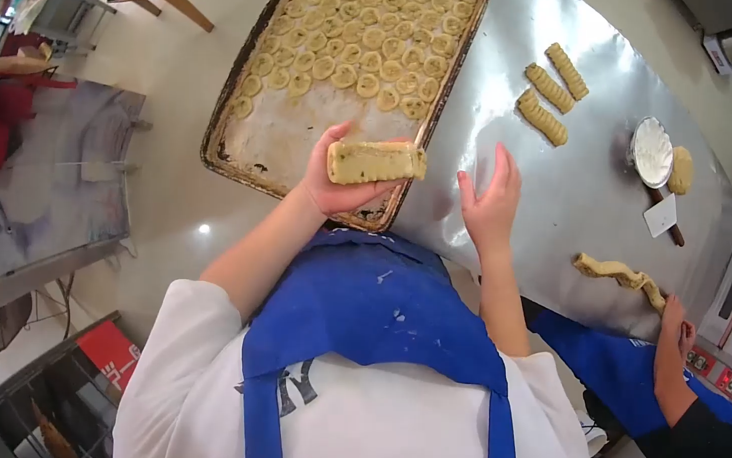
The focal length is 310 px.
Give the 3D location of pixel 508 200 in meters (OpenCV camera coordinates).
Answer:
(0.200, -0.041, 0.400)

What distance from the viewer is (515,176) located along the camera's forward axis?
1.348 feet

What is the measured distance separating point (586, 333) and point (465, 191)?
1.868 ft

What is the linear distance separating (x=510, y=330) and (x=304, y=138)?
48.7 cm

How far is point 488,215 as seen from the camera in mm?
404

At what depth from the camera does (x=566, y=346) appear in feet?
2.102

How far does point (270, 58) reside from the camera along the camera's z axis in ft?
1.737

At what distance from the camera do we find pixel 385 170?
0.396m

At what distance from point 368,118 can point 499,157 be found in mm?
258

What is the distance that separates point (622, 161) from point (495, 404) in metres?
0.759

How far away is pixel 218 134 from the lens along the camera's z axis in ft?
1.790

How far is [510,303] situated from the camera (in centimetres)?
40.2

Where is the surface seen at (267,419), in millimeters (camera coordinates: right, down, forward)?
(-66, 121, 164)

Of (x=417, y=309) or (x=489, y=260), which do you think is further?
(x=489, y=260)

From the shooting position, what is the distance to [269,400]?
176 mm

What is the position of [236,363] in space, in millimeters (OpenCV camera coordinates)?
(-105, 105, 212)

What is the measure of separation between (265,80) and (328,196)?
12.80 inches

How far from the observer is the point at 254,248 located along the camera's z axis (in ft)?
1.162

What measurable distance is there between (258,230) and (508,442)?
34.9 cm
